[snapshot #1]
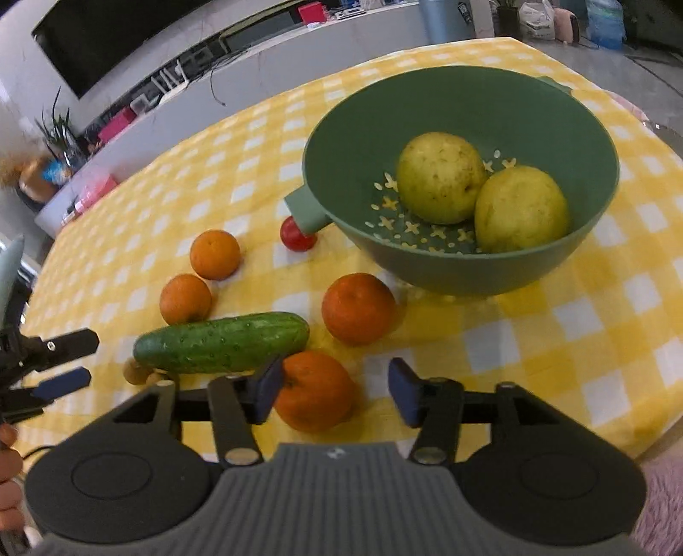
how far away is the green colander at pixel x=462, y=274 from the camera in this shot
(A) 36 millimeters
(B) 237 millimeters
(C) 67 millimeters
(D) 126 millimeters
D
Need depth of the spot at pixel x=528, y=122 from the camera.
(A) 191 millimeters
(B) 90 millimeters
A
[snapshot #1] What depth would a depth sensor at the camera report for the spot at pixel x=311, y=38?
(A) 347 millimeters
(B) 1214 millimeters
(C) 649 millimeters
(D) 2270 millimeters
B
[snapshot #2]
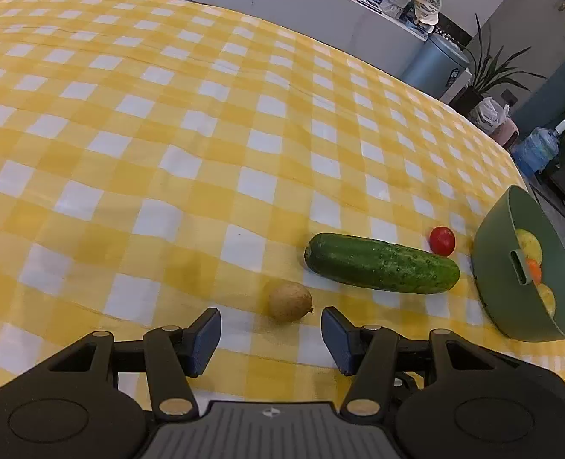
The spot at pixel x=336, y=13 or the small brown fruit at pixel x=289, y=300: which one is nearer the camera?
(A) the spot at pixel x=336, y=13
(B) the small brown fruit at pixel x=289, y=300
B
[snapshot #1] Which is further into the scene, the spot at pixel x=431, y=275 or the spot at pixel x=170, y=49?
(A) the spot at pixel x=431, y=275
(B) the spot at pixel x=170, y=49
B
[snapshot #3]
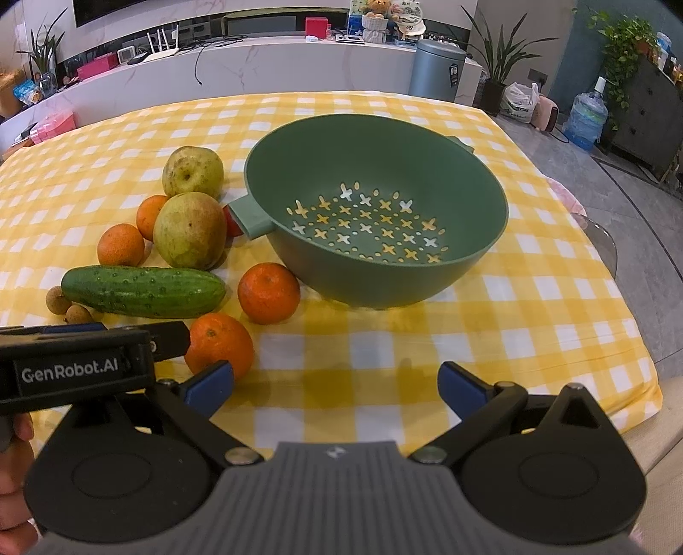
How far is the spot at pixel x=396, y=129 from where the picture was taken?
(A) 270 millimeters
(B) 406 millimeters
A
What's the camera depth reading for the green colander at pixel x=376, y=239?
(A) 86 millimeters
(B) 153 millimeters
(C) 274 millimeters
C
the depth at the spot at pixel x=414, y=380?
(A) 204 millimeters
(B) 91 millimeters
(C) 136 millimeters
A
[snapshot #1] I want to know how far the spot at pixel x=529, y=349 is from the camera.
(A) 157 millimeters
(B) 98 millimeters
A
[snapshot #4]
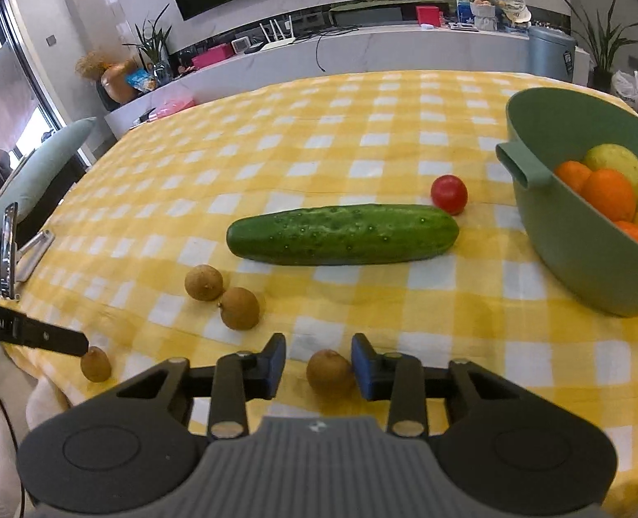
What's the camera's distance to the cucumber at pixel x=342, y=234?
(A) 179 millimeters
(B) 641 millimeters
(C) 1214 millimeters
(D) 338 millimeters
A
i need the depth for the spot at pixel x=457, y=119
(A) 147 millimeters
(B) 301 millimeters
B
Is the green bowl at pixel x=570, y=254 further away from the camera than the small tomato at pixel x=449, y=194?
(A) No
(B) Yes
A
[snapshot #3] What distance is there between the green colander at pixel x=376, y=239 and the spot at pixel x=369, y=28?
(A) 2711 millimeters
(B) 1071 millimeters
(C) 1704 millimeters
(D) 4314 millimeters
C
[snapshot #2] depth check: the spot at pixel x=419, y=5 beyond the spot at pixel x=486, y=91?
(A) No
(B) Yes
A
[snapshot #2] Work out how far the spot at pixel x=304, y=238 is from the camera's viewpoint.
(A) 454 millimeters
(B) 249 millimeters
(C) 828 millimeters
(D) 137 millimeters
B
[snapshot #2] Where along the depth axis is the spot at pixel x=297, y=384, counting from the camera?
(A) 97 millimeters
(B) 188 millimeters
B
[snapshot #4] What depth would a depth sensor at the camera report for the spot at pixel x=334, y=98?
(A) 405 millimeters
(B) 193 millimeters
A
